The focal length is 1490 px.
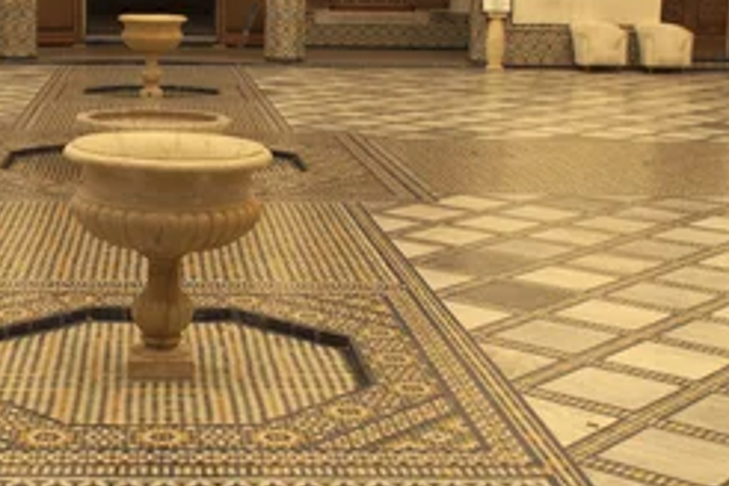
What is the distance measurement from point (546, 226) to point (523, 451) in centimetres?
243

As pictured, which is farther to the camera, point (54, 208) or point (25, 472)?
point (54, 208)

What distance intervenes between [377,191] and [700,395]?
265 centimetres

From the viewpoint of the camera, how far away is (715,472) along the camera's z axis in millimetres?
2953

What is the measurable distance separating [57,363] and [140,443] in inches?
25.2

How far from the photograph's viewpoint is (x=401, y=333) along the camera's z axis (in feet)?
12.6

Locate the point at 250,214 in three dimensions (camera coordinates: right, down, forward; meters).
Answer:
(-0.26, -0.06, 3.38)

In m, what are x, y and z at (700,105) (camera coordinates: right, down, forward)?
(2.06, -0.86, 9.62)

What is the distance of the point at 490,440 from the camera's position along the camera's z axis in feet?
10.0

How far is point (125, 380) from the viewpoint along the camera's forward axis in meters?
3.36

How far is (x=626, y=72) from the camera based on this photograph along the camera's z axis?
1204cm

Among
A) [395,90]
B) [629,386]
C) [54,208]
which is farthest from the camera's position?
[395,90]

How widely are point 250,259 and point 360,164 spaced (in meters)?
2.07

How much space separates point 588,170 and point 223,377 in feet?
11.7

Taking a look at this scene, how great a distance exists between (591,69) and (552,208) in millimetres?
6560

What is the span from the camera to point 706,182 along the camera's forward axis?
21.3 ft

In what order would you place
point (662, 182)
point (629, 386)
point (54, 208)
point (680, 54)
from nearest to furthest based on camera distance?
point (629, 386) < point (54, 208) < point (662, 182) < point (680, 54)

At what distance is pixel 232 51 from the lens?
1292cm

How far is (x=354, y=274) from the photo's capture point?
4493 mm

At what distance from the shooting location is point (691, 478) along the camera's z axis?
291 centimetres

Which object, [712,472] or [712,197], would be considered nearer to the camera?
[712,472]

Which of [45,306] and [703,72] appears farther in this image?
[703,72]

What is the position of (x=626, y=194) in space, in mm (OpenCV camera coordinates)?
(1026, -198, 6119)
